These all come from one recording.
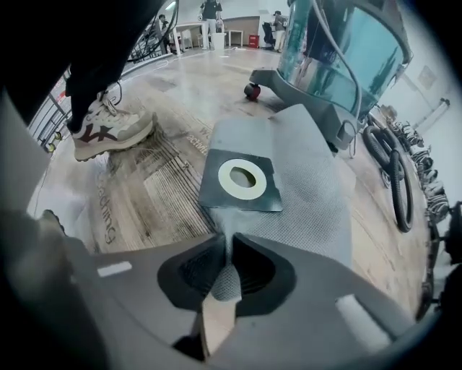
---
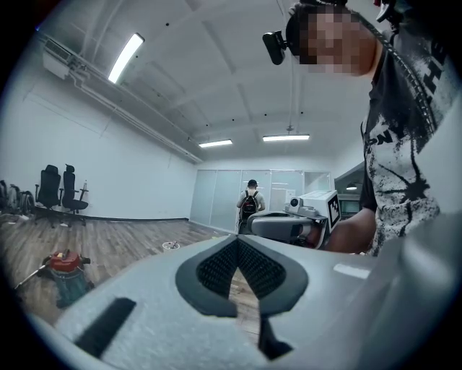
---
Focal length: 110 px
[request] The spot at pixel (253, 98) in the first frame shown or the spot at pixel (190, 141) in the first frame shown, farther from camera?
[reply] The spot at pixel (253, 98) in the first frame shown.
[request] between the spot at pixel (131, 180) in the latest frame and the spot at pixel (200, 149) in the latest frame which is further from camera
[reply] The spot at pixel (200, 149) in the latest frame.
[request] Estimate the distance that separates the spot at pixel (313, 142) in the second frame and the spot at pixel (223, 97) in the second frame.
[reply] 3.487 m.
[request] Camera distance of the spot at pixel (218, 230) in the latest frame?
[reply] 4.036 m.
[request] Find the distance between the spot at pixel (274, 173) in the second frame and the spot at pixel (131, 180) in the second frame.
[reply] 4.786 m.
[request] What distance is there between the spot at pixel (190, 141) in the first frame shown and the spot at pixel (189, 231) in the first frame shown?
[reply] 0.178 m.
